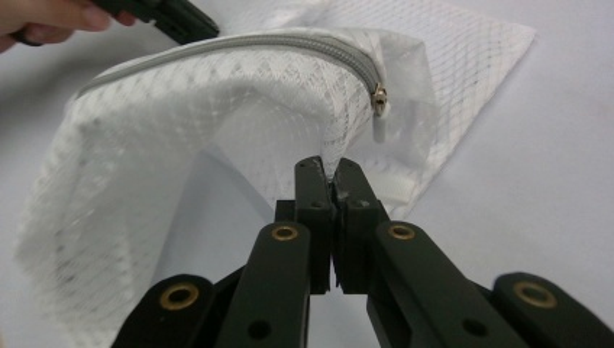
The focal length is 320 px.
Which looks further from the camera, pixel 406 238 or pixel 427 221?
pixel 427 221

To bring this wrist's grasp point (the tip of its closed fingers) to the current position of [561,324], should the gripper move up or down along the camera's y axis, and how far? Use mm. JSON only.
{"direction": "down", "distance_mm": 17}

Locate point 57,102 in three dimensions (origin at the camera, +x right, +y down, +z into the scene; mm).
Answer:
(-232, -66, 290)

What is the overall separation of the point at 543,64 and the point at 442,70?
55 mm

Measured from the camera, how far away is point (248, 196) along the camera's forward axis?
18.7 cm

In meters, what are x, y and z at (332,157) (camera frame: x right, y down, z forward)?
(0.010, -0.006, 0.118)

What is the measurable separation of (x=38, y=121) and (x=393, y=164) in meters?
0.315

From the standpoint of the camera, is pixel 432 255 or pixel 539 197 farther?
pixel 539 197

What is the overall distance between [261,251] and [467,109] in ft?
0.508

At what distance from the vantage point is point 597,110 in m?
0.161

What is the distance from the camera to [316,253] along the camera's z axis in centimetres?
7.9

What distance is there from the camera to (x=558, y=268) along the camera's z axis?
13.5cm

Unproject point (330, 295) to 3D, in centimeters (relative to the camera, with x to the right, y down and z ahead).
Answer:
(1.2, 5.8, 15.2)

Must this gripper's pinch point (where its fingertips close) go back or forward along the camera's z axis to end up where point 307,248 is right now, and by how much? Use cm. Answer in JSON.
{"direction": "back", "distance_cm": 4.5}

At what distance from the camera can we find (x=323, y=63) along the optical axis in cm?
12.9

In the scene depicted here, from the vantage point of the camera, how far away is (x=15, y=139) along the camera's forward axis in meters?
0.279

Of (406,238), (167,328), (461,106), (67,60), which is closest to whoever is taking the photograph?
(167,328)

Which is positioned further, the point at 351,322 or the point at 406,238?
the point at 351,322

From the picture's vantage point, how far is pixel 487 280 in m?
0.139

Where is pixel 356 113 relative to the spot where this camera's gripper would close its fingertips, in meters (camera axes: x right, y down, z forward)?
(0.011, -0.031, 0.014)

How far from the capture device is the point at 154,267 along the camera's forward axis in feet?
0.591

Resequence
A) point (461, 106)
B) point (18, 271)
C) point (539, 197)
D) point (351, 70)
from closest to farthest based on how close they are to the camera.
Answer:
point (351, 70) → point (539, 197) → point (461, 106) → point (18, 271)

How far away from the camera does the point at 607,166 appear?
148 millimetres

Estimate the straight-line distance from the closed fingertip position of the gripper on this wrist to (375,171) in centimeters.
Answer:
6.8

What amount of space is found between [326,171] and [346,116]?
24 mm

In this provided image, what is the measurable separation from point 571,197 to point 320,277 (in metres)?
0.138

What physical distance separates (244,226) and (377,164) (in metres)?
0.083
